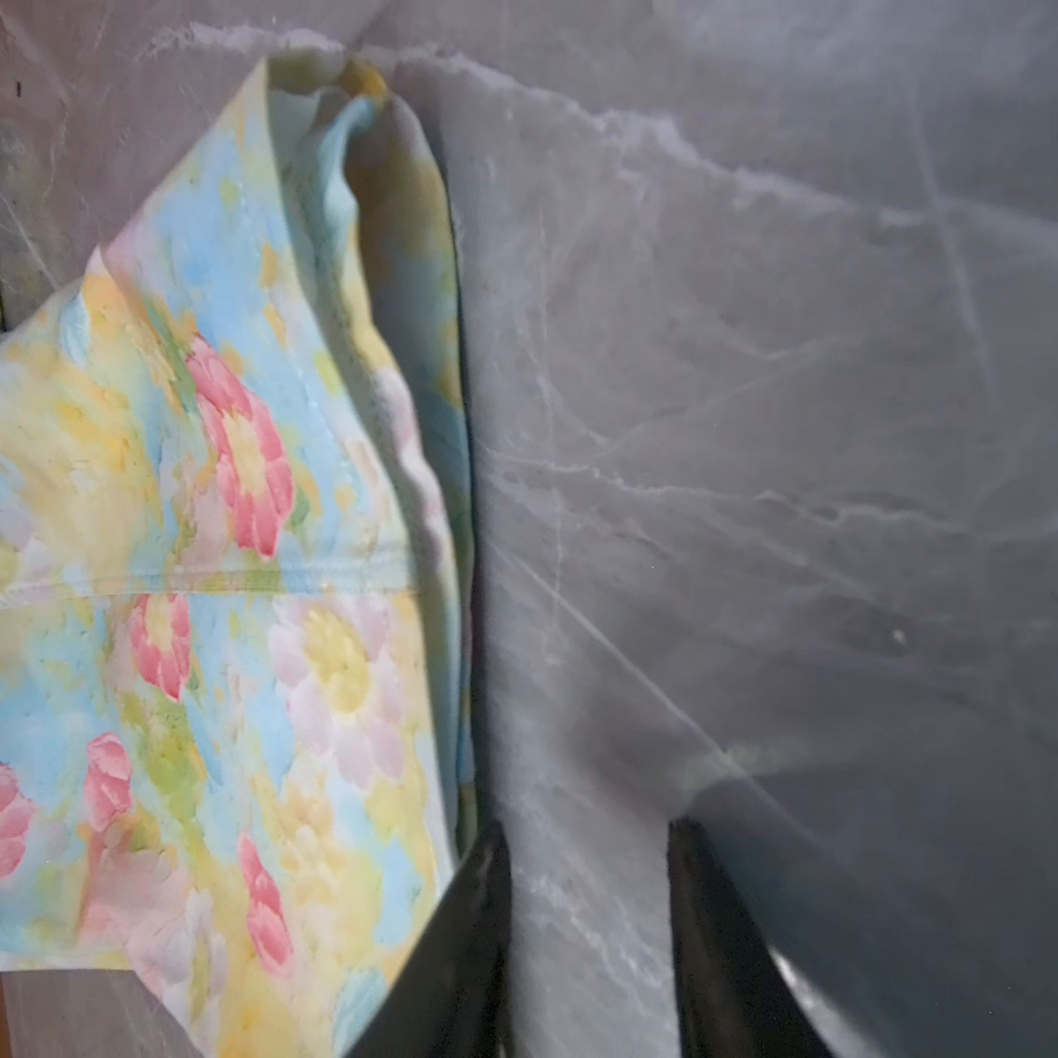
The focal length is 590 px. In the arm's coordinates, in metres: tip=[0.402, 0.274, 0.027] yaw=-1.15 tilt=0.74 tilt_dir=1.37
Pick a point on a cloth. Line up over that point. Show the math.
Cloth: at (118, 531)
Spot straight below the gripper: (623, 816)
Error right in the image: about -0.189 m
Error up in the image: about 0.038 m
Image right, in the arm's axes = (cos(yaw), sin(yaw)) = (cos(-1.15), sin(-1.15)) = (0.408, -0.913)
Image up, in the arm's axes = (-sin(yaw), cos(yaw)) = (0.913, 0.408)
Move = error right * image right + error up * image up = -0.189 * (0.408, -0.913) + 0.038 * (0.913, 0.408) = (-0.042, 0.188) m
Target = tip + move = (0.402, 0.274) + (-0.042, 0.188) = (0.360, 0.462) m
Length of the move = sqrt((-0.042)^2 + 0.188^2) = 0.193 m
Lined up to begin with (within 0.02 m)? 0.193 >= 0.02, so no
